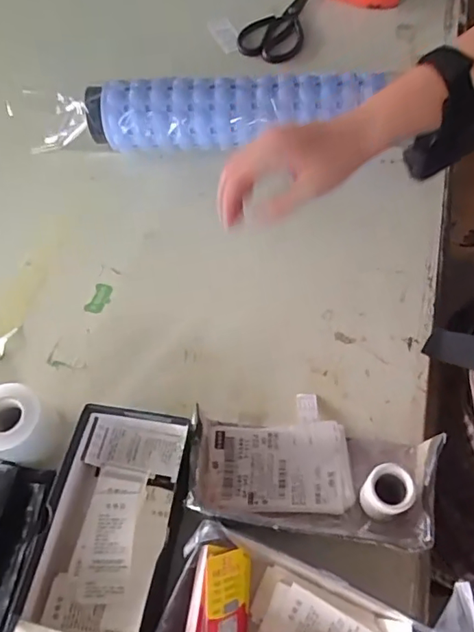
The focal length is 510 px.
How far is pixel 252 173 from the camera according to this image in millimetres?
435

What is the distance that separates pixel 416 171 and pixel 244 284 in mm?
226

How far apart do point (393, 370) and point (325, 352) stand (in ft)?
0.251

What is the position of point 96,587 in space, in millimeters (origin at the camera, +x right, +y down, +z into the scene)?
(-119, 230, 434)

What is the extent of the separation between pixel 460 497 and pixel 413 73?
1.416 feet

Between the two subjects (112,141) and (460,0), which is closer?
(112,141)

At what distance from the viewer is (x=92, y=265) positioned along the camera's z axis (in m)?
0.649

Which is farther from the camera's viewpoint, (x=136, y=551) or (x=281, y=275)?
(x=281, y=275)

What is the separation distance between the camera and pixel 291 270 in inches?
23.63

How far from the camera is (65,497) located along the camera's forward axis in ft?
1.572

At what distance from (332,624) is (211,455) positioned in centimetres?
18.3

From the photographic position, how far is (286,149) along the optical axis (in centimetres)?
42.8

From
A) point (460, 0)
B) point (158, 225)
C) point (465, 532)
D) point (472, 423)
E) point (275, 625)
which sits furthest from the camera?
point (460, 0)

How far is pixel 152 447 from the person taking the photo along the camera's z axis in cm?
52.0

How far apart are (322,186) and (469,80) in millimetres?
142

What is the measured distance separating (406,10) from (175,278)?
67.5 cm

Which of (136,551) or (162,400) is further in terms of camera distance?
(162,400)

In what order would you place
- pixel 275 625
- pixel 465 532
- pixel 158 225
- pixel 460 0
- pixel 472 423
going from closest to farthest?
pixel 275 625
pixel 472 423
pixel 465 532
pixel 158 225
pixel 460 0

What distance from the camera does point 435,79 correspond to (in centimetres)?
41.4

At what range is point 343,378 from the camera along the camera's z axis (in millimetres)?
549

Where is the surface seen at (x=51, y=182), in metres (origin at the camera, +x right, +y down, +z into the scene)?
(-0.267, -0.192, 0.765)

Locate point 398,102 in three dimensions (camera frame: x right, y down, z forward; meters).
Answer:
(0.133, -0.175, 0.422)

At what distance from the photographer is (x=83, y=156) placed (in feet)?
2.442
